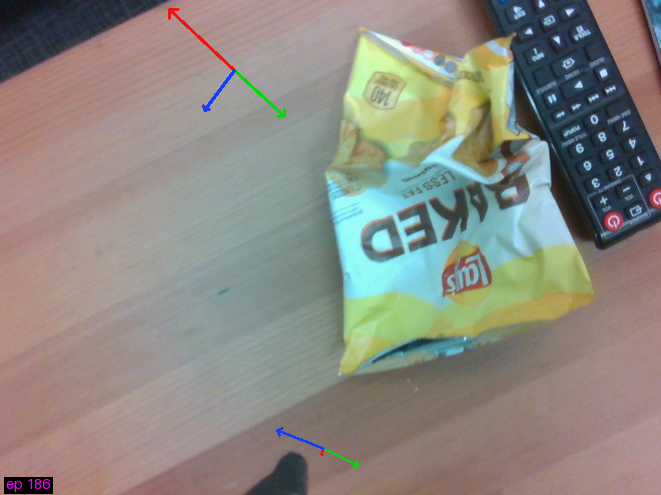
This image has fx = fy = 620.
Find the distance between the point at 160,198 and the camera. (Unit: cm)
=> 31.4 cm
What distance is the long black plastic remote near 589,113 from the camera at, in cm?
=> 29.4 cm
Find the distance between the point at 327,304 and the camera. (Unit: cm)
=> 31.5 cm
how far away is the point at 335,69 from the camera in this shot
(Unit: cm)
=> 31.6 cm
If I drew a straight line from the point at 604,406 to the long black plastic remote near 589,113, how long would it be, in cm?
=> 14.5 cm
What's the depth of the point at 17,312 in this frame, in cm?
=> 31.3 cm
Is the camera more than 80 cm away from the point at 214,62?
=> No
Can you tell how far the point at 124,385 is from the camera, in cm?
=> 31.3 cm
